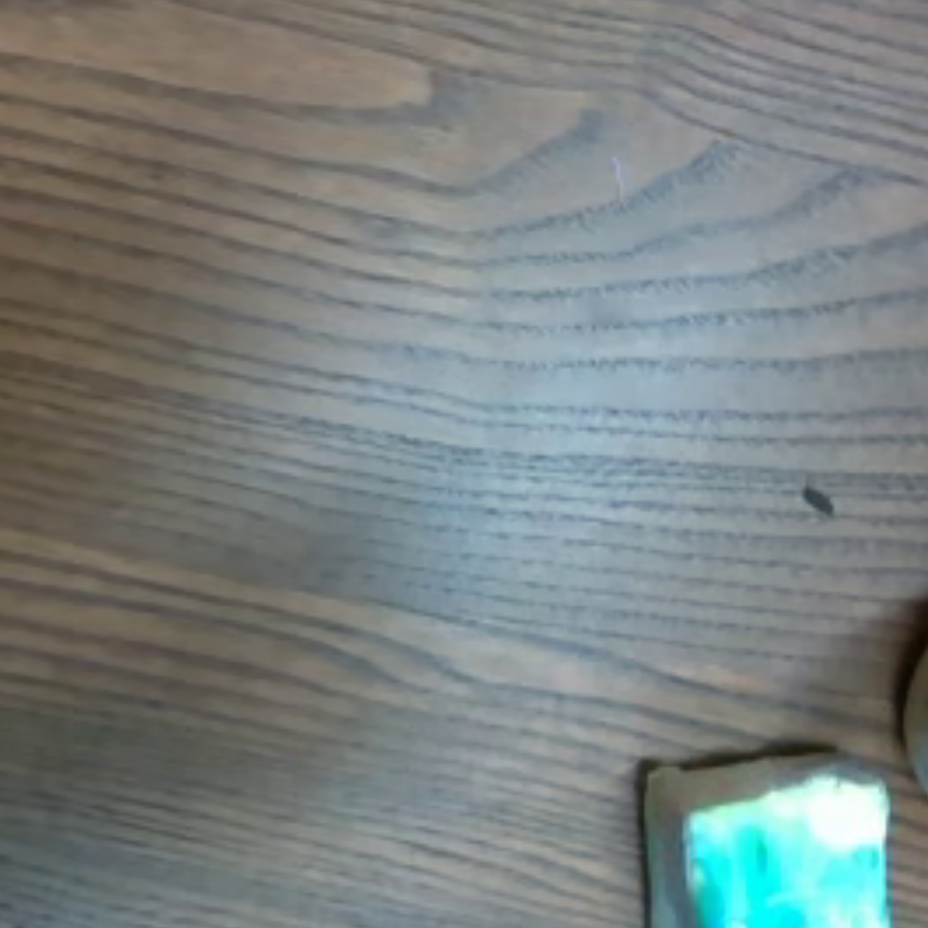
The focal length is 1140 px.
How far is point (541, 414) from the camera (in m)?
0.265
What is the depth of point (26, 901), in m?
0.278
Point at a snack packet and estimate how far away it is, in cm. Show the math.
Location: (768, 831)
Opposite edges: (653, 926), (887, 926)
Span in pixels = 887 − 653 = 234 px
Physical span ≈ 5.1 cm
Depth = focal length × physical span ÷ span in pixels = 1140 × 5.1 ÷ 234 = 24.8 cm
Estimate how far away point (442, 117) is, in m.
0.255
